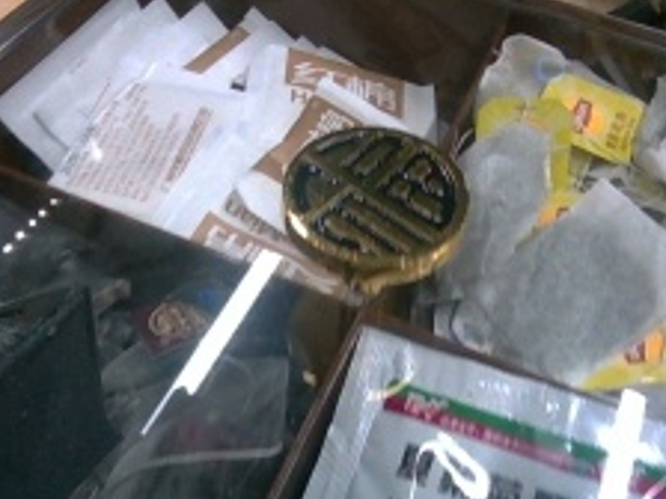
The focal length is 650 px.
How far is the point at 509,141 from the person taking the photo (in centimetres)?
17.1

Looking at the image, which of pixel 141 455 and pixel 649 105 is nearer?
pixel 141 455

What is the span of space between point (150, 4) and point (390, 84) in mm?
89

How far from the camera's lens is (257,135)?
204mm

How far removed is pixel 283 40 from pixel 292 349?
0.144 m

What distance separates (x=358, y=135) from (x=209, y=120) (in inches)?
3.88

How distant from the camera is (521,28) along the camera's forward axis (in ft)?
0.697

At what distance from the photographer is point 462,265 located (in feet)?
0.539

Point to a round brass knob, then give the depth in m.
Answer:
(376, 206), 0.111 m

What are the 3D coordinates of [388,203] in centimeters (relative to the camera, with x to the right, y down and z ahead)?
(1.0, -0.8, 11.2)

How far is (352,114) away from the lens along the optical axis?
0.214m

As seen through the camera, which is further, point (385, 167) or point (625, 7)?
point (625, 7)

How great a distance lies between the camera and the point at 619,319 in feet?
0.518

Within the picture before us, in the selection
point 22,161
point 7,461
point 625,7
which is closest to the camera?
point 7,461

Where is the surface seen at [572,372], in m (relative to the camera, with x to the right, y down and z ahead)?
(0.058, 0.030, 0.154)

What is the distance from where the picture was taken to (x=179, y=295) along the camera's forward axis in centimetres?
15.6

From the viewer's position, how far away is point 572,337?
15.8 cm
